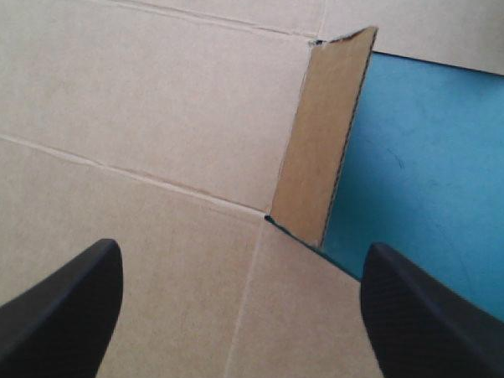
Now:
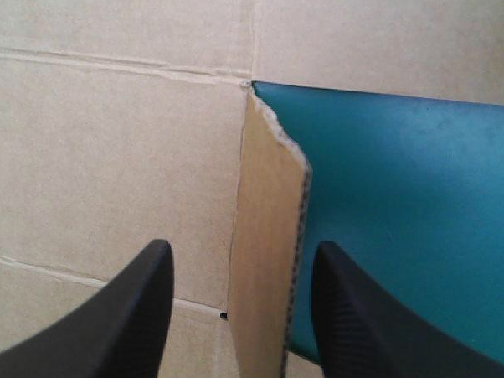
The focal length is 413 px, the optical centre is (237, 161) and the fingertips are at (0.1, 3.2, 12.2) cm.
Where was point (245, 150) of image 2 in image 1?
[307, 83]
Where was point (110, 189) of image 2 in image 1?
[196, 112]
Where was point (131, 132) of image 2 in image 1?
[221, 71]
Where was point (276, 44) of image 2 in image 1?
[338, 16]
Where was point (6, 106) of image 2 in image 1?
[129, 43]
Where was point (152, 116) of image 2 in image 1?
[239, 60]
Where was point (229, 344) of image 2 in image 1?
[268, 241]
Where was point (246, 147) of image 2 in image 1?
[309, 81]
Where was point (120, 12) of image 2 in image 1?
out of view
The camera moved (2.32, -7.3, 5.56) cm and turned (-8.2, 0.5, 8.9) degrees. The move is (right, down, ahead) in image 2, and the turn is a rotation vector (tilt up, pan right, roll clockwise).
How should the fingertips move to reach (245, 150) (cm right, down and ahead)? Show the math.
In image 1: (307, 83)
Lens distortion: small
With the camera's turn undone = (307, 83) rotated by (8.2, -0.5, -8.9) degrees = (288, 10)
Shift in y = 10 − 150 = -140 px
Pixels from centre = 10 − 161 = -151 px
Depth = (focal length × move down − pixels from centre × move ahead) ÷ shift = (413 × (-7.3) − (-151) × 5.56) ÷ (-140) = (-3014.9 − (-839.56)) ÷ (-140) = -2175.34 ÷ (-140) = 15.5 cm
Right of the camera = (x − centre x) × depth ÷ focal length = (245 − 237) × 15.5 ÷ 413 = 0.3 cm
Down from the camera = (y − centre y) × depth ÷ focal length = (150 − 161) × 15.5 ÷ 413 = -0.4 cm
Offset = (right, down, depth) − fingertips = (0.3, -0.4, 15.5) − (0.1, 3.2, 12.2) = (0.2, -3.6, 3.3) cm
Between the fingers? no
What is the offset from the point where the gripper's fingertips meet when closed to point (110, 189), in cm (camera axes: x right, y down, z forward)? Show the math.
In image 1: (196, 112)
Lens distortion: small
With the camera's turn undone = (196, 112) rotated by (8.2, -0.5, -8.9) degrees = (179, 58)
Shift in y = 58 − 189 = -131 px
Pixels from centre = 58 − 161 = -103 px
Depth = (focal length × move down − pixels from centre × move ahead) ÷ shift = (413 × (-7.3) − (-103) × 5.56) ÷ (-131) = (-3014.9 − (-572.68)) ÷ (-131) = -2442.22 ÷ (-131) = 18.6 cm
Right of the camera = (x − centre x) × depth ÷ focal length = (110 − 237) × 18.6 ÷ 413 = -5.7 cm
Down from the camera = (y − centre y) × depth ÷ focal length = (189 − 161) × 18.6 ÷ 413 = 1.3 cm
Offset = (right, down, depth) − fingertips = (-5.7, 1.3, 18.6) − (0.1, 3.2, 12.2) = (-5.8, -1.9, 6.4) cm
Between the fingers? no
